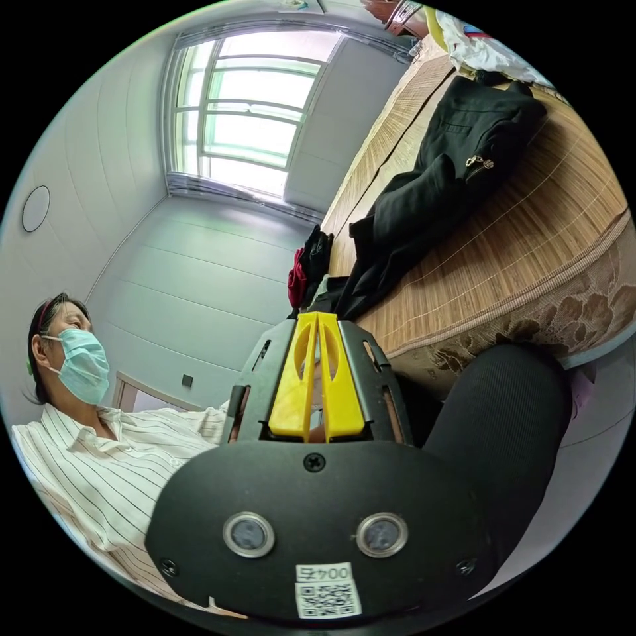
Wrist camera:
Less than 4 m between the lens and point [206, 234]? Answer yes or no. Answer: Yes
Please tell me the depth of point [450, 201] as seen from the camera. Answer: 0.169 m
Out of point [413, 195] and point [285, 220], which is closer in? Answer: Point [413, 195]
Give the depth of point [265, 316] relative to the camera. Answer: 2.029 m
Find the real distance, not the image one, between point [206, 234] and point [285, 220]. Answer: 1.198 m
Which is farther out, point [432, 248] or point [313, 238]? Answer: Point [313, 238]
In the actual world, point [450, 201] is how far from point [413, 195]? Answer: 0.053 m
